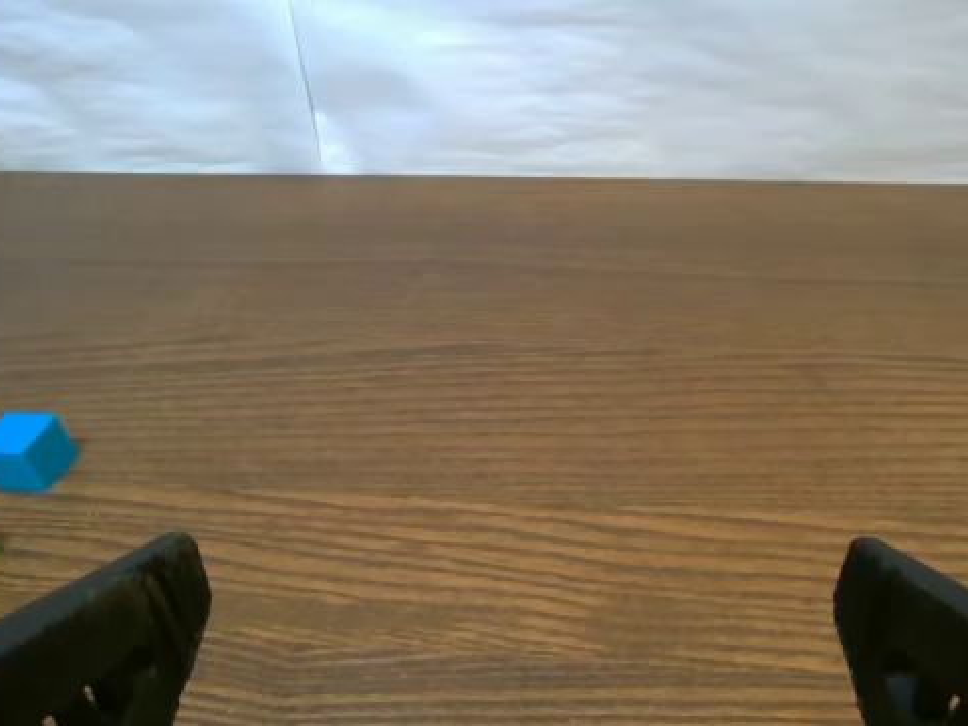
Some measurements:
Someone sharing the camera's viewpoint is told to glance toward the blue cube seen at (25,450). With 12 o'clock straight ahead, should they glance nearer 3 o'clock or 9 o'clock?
9 o'clock.
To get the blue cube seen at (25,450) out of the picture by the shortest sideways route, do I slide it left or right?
Left.
